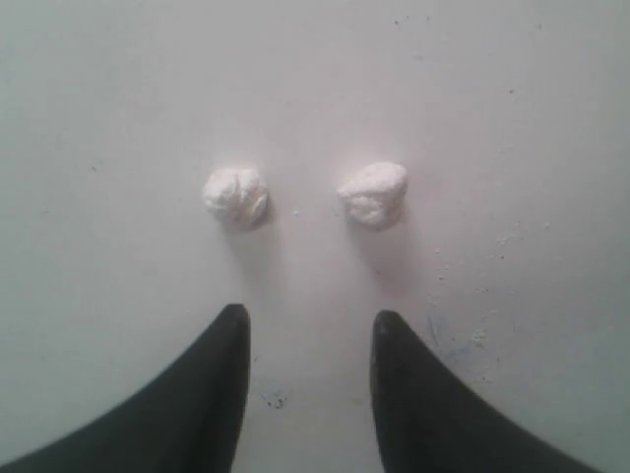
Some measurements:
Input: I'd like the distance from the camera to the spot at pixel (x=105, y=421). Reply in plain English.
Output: Somewhere near 69 millimetres.
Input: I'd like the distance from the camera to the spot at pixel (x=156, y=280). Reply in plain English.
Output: Somewhere near 169 millimetres.
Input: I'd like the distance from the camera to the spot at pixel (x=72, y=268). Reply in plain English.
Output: Somewhere near 166 millimetres.
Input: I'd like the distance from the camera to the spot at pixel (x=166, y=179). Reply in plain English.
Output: Somewhere near 162 millimetres.
